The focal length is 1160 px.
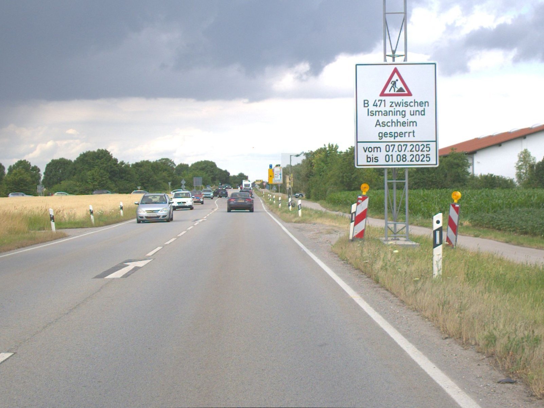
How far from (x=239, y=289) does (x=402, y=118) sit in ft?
38.6

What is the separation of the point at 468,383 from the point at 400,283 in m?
7.94

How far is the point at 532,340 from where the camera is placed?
9.69 meters

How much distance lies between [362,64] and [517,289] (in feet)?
44.7

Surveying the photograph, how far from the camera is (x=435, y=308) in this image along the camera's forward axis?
44.6 feet

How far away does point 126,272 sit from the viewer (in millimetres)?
20150

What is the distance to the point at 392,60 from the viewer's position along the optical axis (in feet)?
91.7

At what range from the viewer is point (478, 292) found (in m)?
14.2

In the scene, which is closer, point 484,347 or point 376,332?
point 484,347

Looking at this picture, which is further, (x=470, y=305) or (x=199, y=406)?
(x=470, y=305)

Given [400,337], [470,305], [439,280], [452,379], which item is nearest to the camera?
[452,379]

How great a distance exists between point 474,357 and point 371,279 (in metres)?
8.54

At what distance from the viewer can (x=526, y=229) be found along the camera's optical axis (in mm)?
40527

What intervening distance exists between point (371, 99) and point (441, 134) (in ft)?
6.07

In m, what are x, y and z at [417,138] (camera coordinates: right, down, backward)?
(3.48, -1.56, -27.81)

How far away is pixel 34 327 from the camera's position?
1248 cm

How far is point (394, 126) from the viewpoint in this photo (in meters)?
27.8

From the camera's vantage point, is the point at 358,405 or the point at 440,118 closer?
the point at 358,405

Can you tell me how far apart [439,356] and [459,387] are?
1577 millimetres

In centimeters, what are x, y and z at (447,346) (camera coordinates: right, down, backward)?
(167, 134, -1108)

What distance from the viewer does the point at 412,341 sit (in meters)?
11.4

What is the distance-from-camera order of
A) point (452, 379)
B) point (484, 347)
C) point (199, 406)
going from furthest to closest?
point (484, 347), point (452, 379), point (199, 406)

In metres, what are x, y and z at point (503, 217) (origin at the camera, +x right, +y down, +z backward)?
(8.65, 0.52, -43.56)
